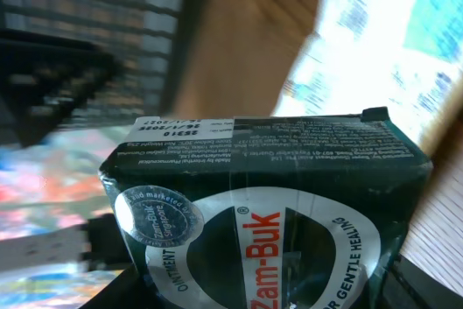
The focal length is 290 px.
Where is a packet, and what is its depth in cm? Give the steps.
Pixel: (264, 204)
Opposite edges: (117, 221), (413, 209)
Size in pixels = sqrt((413 - 117)^2 + (221 - 209)^2) = 296 px
Physical size ≈ 6.5 cm
Distance from the camera = focal length * physical size / size in pixels = 290 * 6.5 / 296 = 6.4 cm
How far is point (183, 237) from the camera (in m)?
0.07
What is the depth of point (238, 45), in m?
0.36
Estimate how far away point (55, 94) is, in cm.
19.0
